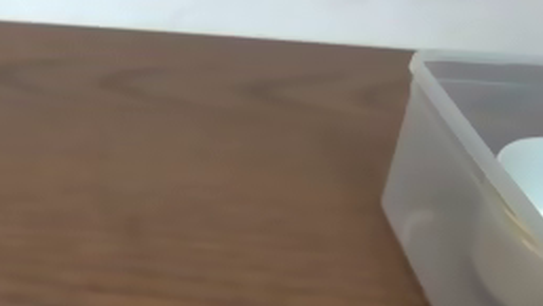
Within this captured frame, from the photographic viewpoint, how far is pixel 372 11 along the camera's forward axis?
25.10 inches

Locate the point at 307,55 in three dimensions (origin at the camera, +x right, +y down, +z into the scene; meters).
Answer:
(0.029, -0.084, 0.630)

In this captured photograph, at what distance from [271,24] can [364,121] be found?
138 mm

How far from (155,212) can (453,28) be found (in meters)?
0.382

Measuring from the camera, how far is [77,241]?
1.175ft

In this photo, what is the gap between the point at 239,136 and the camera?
488 mm

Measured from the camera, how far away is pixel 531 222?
0.933 ft

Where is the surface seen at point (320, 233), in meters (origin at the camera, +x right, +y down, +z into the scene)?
(0.027, 0.048, 0.411)

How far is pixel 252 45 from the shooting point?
62.6 centimetres

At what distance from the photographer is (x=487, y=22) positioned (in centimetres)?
66.9

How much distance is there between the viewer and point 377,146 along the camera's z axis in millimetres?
512

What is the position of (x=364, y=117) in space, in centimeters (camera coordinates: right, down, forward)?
(6.9, -2.6, 55.0)

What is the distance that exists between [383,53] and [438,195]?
0.324 meters

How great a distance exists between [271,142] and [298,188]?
0.055 metres

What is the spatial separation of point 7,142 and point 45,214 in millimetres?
77

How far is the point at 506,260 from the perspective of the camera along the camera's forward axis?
0.305m

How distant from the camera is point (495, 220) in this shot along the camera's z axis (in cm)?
31.1
